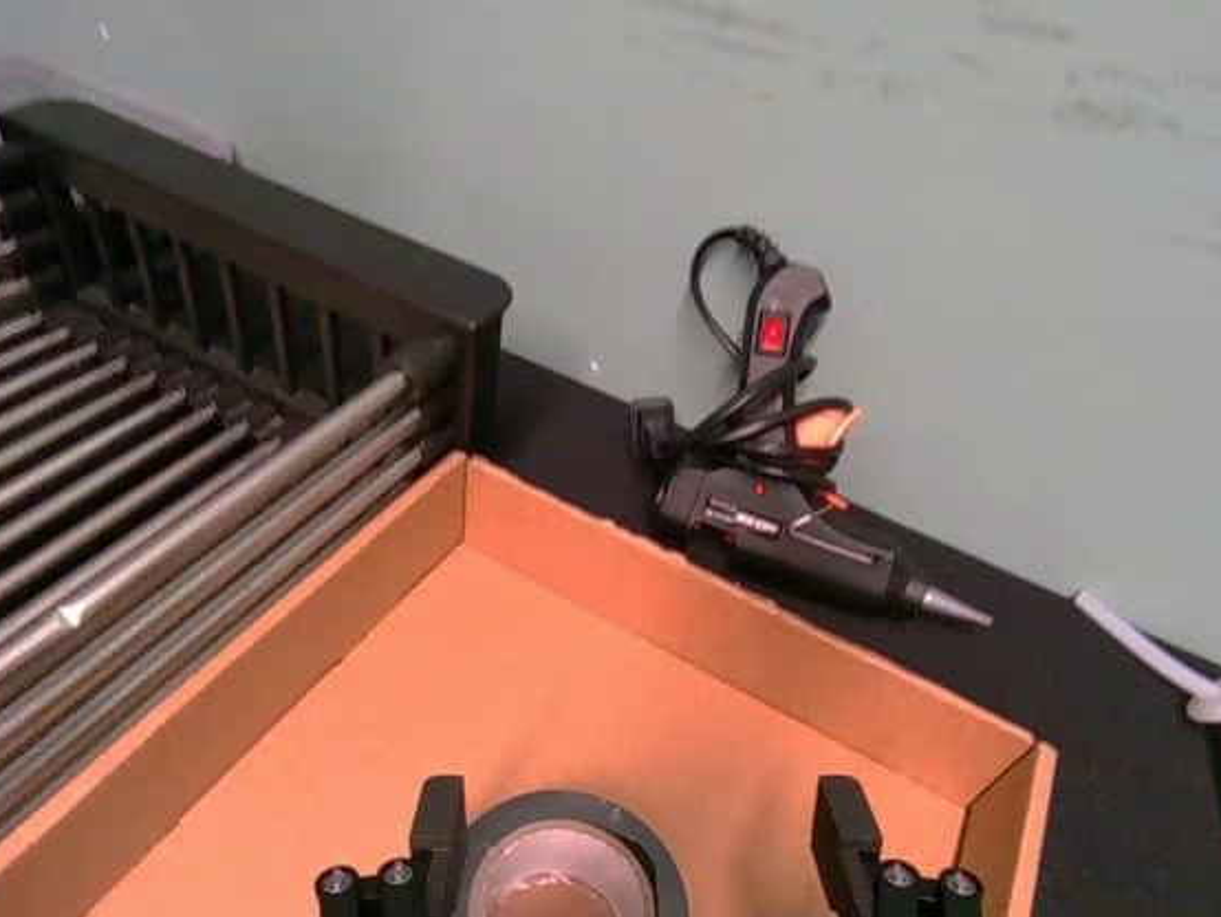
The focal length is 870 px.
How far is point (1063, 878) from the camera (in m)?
0.26
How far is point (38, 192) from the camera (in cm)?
32.6
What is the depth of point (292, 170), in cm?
41.2
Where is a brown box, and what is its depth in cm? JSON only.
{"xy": [496, 638], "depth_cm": 28.6}
